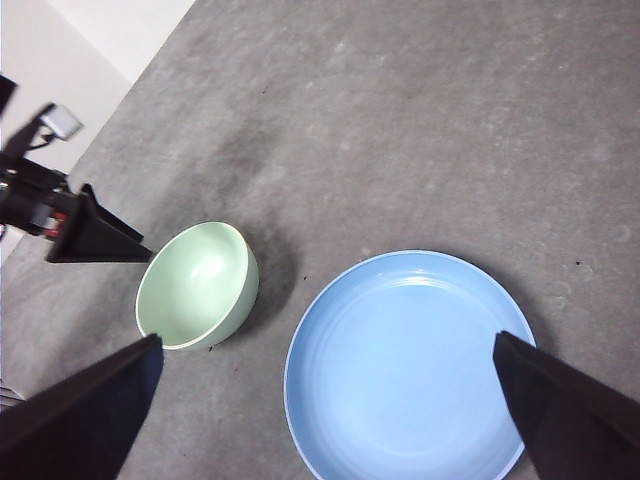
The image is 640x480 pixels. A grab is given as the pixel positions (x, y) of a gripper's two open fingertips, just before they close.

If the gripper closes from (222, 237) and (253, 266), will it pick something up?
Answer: No

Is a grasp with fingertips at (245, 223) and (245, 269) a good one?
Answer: No

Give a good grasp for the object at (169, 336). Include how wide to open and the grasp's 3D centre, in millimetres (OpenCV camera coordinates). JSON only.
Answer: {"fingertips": [[222, 269], [249, 229]], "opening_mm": 51, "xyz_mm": [-99, 11, 488]}

